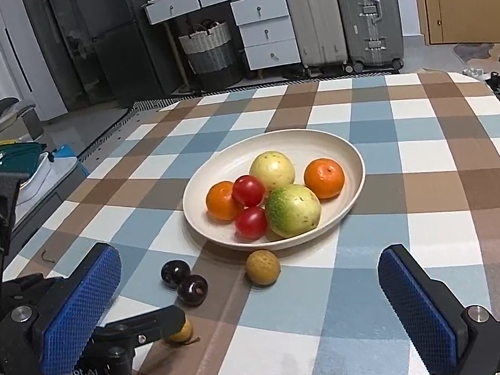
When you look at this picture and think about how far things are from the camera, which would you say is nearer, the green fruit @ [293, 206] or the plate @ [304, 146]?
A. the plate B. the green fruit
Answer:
B
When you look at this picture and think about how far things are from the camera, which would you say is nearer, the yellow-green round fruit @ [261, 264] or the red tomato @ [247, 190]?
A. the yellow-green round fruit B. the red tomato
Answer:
A
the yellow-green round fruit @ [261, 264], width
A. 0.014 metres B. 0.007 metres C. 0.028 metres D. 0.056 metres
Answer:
C
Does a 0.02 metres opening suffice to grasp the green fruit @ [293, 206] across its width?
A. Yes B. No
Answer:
B
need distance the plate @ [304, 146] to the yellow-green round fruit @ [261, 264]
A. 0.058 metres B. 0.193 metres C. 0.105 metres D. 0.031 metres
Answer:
B
